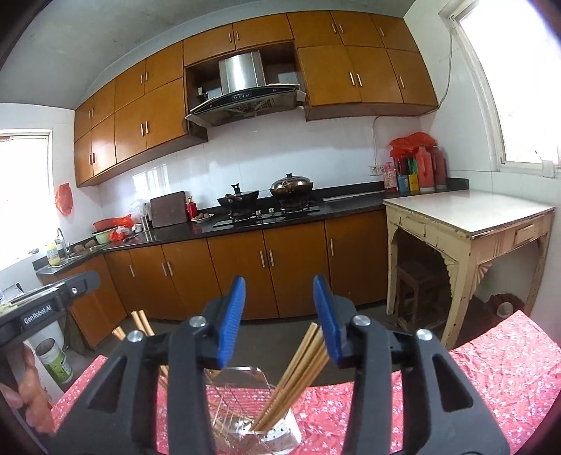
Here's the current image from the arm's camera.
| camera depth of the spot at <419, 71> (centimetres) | 113.9 |
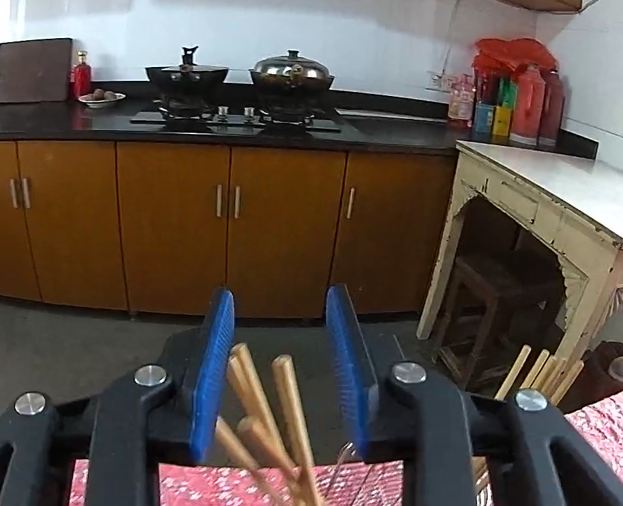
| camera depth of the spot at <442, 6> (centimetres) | 161.6 |
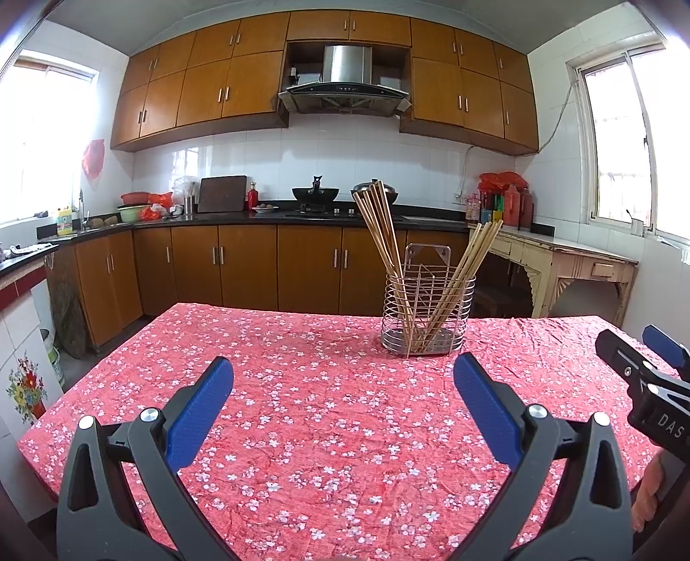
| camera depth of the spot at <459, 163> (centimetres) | 193.5 |
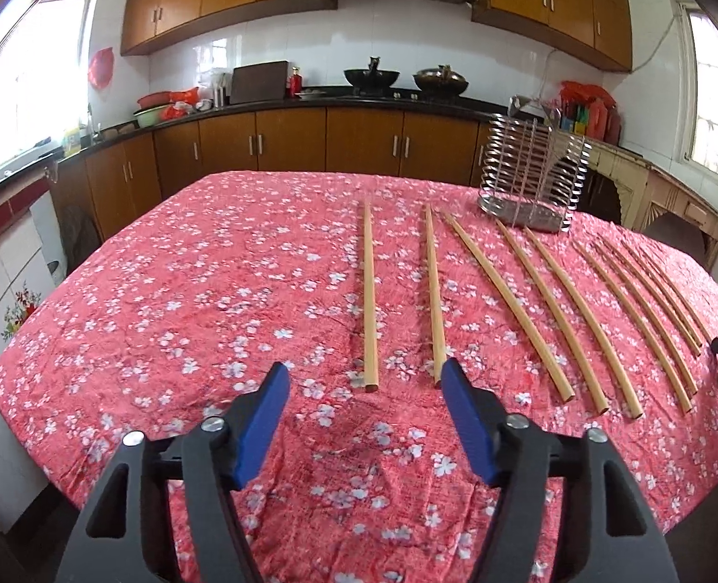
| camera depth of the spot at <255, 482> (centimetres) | 9.6 |
